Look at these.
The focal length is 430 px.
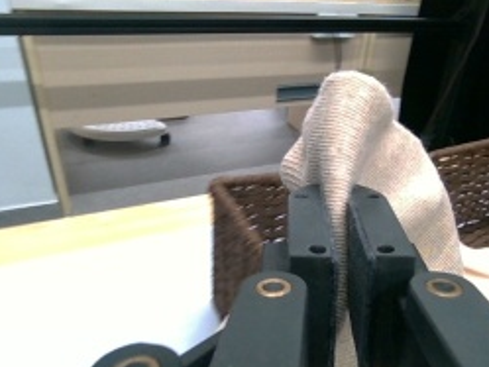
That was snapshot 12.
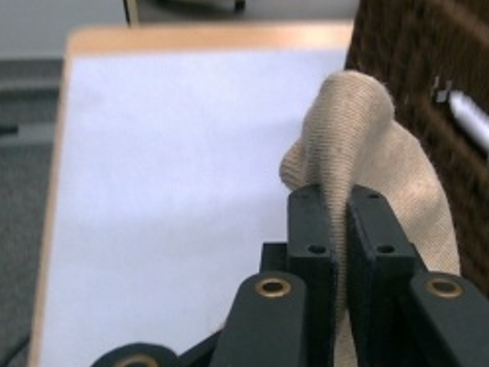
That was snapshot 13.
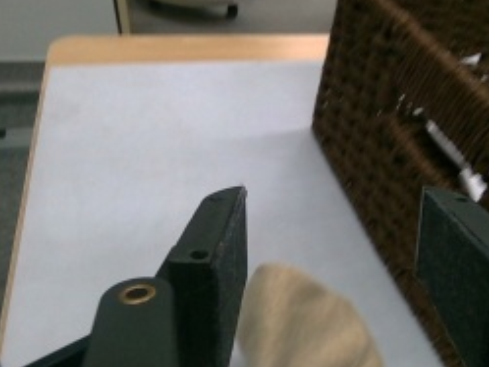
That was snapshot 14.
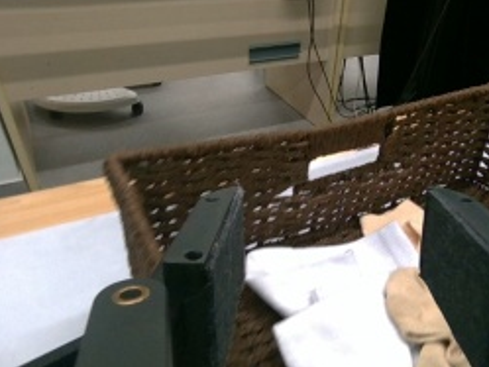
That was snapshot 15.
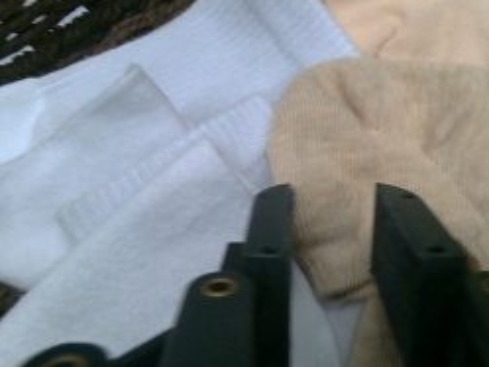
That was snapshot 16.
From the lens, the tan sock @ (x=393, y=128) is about 12 centimetres away.
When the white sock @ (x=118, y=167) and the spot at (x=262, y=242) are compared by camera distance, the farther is the white sock @ (x=118, y=167).
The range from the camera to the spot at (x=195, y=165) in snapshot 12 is 188 centimetres.
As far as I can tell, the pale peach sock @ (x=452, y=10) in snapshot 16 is 13 centimetres from the camera.
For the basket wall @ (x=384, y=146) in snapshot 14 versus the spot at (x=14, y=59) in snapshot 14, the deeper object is the spot at (x=14, y=59) in snapshot 14.
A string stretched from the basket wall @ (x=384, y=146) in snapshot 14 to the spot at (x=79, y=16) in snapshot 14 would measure 134 centimetres.
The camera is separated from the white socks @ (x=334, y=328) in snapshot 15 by 27 centimetres.
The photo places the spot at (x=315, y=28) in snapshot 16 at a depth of 14 centimetres.
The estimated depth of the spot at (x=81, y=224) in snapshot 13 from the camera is 25 centimetres.
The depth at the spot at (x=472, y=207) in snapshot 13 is 20 centimetres.
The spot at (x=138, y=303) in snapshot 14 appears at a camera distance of 7 centimetres.
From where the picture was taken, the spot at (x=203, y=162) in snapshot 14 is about 31 centimetres away.
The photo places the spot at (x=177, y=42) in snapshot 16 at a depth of 15 centimetres.
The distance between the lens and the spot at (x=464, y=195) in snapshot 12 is 44 centimetres.
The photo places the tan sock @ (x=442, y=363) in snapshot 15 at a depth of 24 centimetres.
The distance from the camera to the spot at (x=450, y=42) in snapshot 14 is 31 centimetres.
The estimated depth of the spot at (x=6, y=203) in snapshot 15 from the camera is 45 centimetres.
